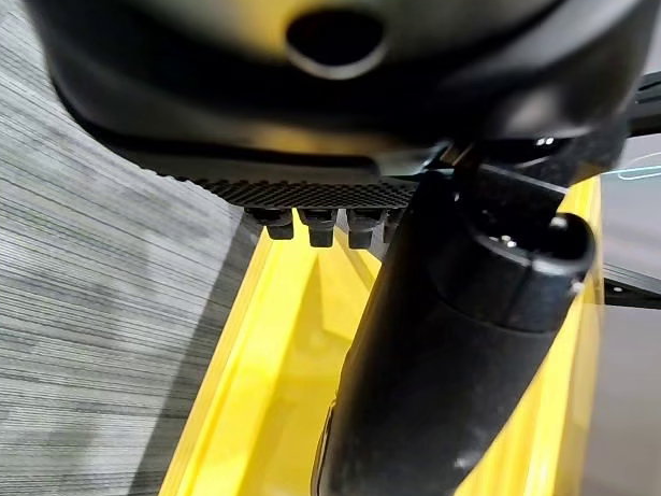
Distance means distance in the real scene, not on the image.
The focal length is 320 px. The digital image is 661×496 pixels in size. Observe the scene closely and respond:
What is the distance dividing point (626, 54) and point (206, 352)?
68.6 cm

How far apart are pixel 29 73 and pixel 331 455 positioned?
61.8 centimetres

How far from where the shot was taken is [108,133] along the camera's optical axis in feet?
0.20

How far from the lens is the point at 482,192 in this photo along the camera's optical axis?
5.9cm

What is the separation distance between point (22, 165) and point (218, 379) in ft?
1.26

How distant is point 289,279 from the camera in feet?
1.75

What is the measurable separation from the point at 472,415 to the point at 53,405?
2.020ft

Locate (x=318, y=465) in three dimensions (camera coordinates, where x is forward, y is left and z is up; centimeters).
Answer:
(10.0, 0.4, -6.8)

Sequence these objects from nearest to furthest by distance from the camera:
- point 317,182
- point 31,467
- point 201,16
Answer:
point 201,16
point 317,182
point 31,467

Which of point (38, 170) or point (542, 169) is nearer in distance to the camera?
point (542, 169)

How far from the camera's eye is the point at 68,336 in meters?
0.49

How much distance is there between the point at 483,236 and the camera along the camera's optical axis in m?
0.06

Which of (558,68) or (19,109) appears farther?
(19,109)

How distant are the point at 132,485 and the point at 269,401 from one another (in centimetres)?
27.8

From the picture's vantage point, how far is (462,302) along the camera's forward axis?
0.199 feet

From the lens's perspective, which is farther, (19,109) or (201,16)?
(19,109)

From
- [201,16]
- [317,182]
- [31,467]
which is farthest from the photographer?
[31,467]

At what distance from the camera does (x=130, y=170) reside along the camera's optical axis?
538mm

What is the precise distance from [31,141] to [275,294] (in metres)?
0.38

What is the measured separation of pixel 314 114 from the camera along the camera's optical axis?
5.4cm

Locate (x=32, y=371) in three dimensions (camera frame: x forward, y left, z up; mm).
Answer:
(459, 406, -170)

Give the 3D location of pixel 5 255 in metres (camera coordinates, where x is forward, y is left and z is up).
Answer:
(0.442, 0.419, -0.010)

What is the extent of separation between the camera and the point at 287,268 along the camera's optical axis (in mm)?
532
